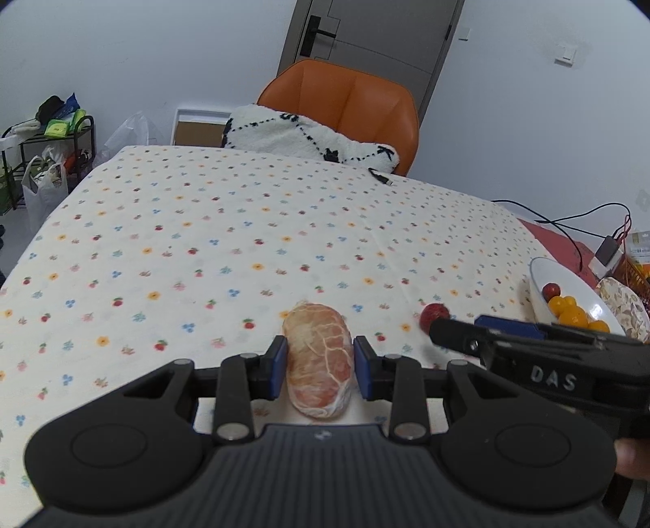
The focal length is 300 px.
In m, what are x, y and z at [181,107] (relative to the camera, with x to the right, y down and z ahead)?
(-0.722, -0.842, 1.270)

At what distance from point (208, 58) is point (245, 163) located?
50.61 inches

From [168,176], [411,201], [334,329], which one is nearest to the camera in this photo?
[334,329]

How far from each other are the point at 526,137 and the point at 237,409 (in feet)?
4.298

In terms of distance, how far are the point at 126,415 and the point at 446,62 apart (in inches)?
75.25

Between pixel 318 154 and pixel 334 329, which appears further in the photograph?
pixel 318 154

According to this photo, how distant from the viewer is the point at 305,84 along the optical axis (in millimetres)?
761

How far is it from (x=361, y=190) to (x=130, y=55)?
5.043ft

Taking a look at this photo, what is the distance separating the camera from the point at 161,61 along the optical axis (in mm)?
1074

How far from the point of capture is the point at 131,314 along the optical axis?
0.520 ft

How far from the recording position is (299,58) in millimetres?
1241

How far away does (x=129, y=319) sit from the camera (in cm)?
15.5

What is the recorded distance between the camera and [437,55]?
1.306m

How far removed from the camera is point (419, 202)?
415 millimetres

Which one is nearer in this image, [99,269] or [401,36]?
[99,269]

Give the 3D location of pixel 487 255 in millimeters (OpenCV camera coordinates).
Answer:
(214, -21, 349)

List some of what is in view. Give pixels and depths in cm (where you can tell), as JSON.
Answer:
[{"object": "small red fruit", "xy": [433, 314]}, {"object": "peeled citrus segment", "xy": [318, 360], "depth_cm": 13.5}]

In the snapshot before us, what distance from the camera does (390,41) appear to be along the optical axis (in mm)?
1237
